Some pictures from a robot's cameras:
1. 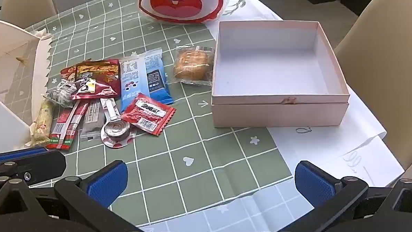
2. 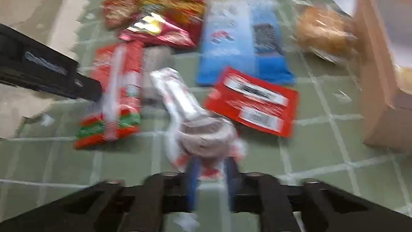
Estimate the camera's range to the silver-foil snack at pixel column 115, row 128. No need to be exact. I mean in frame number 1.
From where the picture was taken, the silver-foil snack at pixel column 115, row 128 is about 393 mm away.
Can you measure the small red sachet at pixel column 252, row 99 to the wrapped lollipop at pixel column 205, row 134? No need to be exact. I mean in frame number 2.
Measured in 3D, the distance from the small red sachet at pixel column 252, row 99 to the wrapped lollipop at pixel column 205, row 134 is 54 mm.
